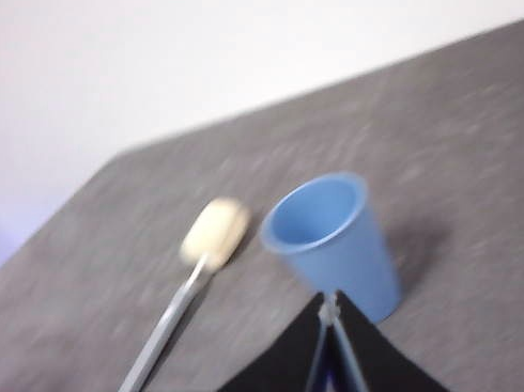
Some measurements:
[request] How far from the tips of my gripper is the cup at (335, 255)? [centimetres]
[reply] 19.5 cm away.
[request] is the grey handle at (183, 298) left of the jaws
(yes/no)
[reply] Yes.
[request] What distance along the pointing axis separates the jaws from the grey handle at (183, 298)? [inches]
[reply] Something like 12.7 in.
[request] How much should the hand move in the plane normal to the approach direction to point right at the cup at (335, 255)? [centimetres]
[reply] Move the gripper 0.4 cm right and 7.5 cm down.
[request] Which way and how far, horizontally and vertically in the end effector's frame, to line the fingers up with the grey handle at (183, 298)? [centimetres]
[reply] You'd move 15.3 cm left and 19.5 cm down.
